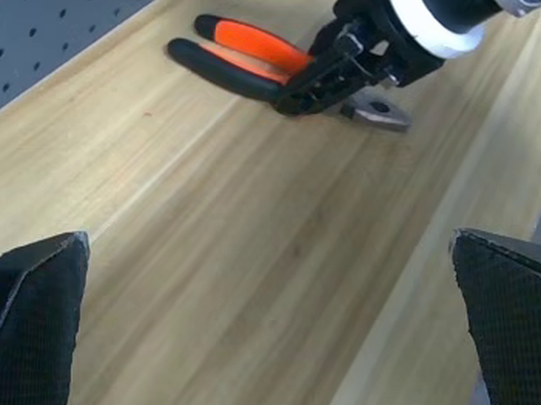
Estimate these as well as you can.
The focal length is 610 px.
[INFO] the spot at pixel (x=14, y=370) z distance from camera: 2.7 inches
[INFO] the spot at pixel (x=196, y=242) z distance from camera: 11.8 inches
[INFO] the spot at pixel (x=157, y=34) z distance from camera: 15.2 inches
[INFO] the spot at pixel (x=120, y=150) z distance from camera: 12.8 inches
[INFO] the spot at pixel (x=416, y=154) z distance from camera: 14.6 inches
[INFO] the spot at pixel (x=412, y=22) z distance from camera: 11.2 inches
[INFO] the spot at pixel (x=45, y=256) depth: 3.3 inches
